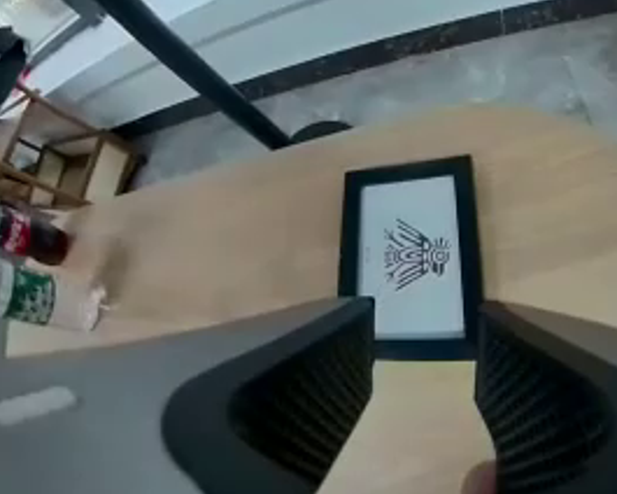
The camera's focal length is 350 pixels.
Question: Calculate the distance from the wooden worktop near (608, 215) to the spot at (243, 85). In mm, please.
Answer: ~1131 mm

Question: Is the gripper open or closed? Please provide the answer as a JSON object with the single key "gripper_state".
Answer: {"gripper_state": "open"}

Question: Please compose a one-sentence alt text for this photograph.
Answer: A gripper with dark, ridged fingers is positioned before a black-framed line drawing on a light wooden table.

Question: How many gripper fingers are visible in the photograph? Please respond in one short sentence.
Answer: Two gripper fingers are visible.

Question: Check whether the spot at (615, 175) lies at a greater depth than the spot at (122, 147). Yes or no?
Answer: No

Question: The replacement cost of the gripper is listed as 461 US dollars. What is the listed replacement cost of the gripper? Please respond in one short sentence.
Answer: The listed replacement cost of the gripper is 461 US dollars.

